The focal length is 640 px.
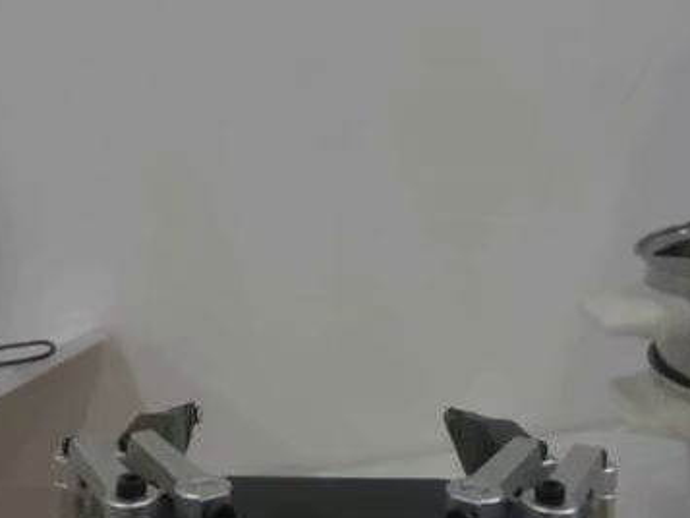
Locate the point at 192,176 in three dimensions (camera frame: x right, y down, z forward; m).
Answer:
(-0.168, -0.090, 0.688)

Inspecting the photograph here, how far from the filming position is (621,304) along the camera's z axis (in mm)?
393

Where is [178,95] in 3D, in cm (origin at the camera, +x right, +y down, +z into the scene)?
(-18.2, -17.8, 68.2)

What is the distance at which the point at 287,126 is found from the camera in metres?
0.678

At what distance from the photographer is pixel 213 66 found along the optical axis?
678 millimetres

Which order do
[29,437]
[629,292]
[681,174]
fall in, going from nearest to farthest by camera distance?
1. [629,292]
2. [681,174]
3. [29,437]

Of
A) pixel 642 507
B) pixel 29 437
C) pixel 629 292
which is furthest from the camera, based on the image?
pixel 29 437

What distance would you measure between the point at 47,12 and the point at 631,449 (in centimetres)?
76.0

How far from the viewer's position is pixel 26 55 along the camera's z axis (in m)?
0.687

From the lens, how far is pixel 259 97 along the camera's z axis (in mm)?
678

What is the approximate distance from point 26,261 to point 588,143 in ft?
2.048

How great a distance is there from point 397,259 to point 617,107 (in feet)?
0.878

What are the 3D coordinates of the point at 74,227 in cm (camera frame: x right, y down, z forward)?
(-30.6, -3.6, 69.8)

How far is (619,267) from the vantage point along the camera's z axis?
67.0 centimetres

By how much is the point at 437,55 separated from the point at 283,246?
256 mm

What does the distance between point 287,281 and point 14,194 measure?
0.328 m

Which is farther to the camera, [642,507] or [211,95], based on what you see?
[211,95]

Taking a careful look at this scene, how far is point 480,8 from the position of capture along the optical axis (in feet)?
2.159

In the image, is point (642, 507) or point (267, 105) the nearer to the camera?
point (642, 507)

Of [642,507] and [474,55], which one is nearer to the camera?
[642,507]

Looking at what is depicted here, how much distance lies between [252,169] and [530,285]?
0.318 meters

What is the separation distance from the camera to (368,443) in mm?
698

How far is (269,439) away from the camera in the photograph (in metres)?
0.705
